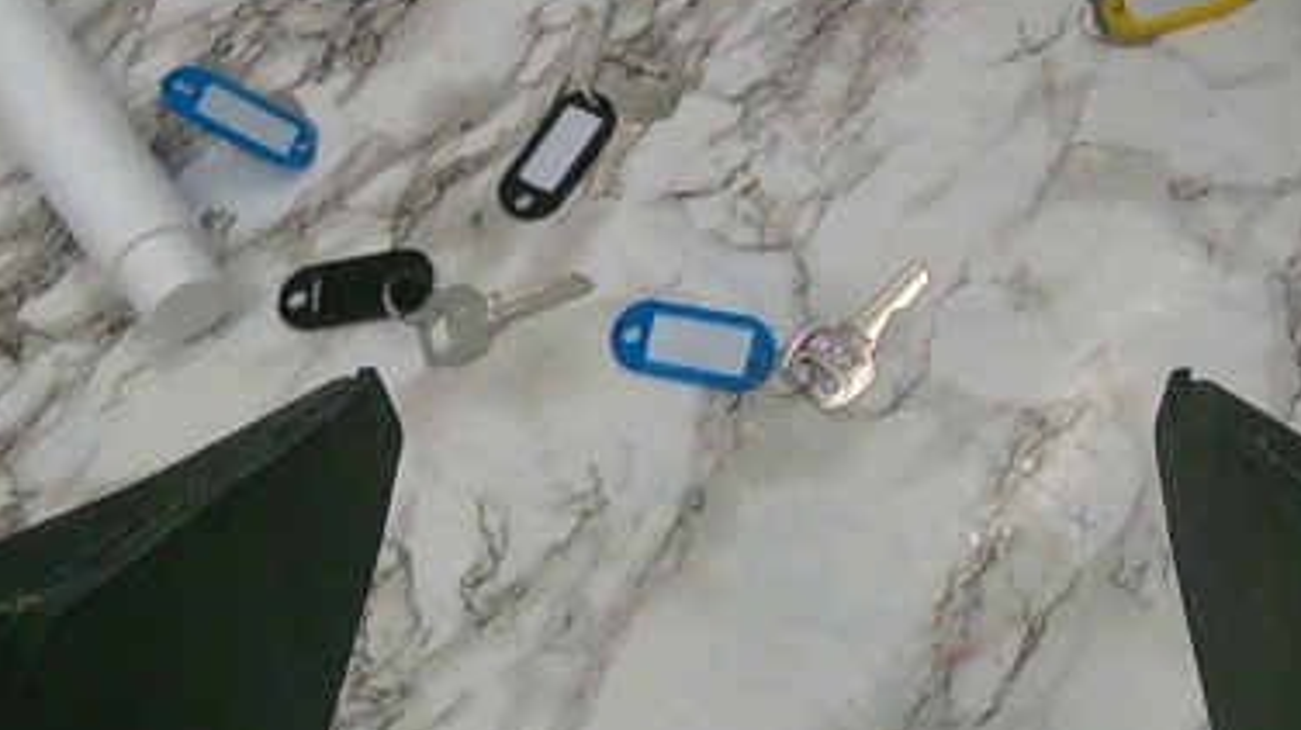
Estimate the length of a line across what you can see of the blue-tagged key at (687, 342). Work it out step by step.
Actual span: about 4.9 cm
Edges: (613, 328), (776, 361)
Apparent span = sqrt((776 - 613)^2 + (361 - 328)^2) = 166 px
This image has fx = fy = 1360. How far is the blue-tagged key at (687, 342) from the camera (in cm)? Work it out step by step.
Distance = focal length * actual span / apparent span = 1360 * 4.9 / 166 = 40.1 cm
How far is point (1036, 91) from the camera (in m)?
0.428
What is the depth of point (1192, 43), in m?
0.434
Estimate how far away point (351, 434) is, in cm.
13.7
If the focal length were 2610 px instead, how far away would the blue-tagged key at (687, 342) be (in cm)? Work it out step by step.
Distance = focal length * actual span / apparent span = 2610 * 4.9 / 166 = 77.0 cm
